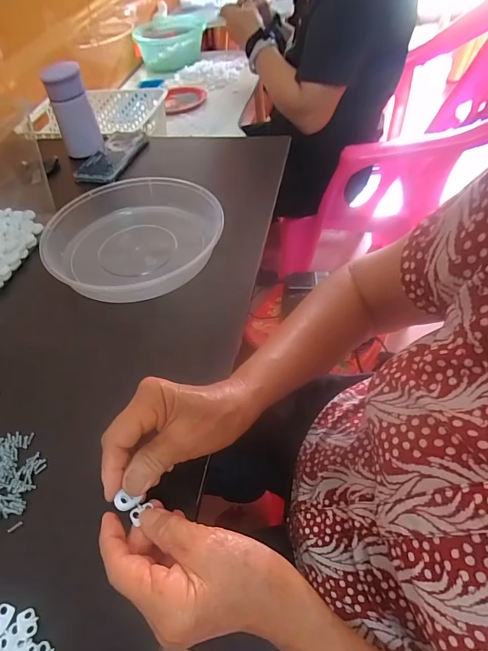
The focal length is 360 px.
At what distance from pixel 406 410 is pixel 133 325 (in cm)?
29.5

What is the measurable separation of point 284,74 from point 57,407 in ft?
3.120

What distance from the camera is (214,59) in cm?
136.8

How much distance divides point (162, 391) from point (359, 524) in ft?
0.645

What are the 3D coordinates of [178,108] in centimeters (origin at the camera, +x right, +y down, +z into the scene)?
(-20.4, -60.6, 111.7)

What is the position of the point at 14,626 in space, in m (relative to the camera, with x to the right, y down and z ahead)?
(-0.162, 0.214, 0.201)

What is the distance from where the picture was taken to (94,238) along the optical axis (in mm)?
501

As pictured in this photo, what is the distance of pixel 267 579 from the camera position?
7.30 inches

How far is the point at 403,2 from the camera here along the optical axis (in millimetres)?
1046

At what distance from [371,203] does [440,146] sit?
245mm

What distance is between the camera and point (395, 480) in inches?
9.56

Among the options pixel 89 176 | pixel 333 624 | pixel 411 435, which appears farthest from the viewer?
pixel 89 176

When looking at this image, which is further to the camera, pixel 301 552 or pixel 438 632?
pixel 301 552

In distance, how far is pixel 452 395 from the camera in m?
0.237

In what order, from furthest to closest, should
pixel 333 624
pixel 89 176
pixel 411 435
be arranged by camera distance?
pixel 89 176 > pixel 411 435 > pixel 333 624

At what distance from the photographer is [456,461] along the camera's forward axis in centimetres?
21.5

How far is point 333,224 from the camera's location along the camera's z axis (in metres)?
1.184

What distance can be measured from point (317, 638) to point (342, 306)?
0.252 metres

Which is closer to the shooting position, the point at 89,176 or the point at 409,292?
the point at 409,292

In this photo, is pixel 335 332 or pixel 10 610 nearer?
pixel 10 610

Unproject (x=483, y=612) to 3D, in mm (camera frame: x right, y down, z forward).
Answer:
(122, 150, 184)

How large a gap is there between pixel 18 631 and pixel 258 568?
18.2 centimetres

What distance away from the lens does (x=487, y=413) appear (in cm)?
21.5
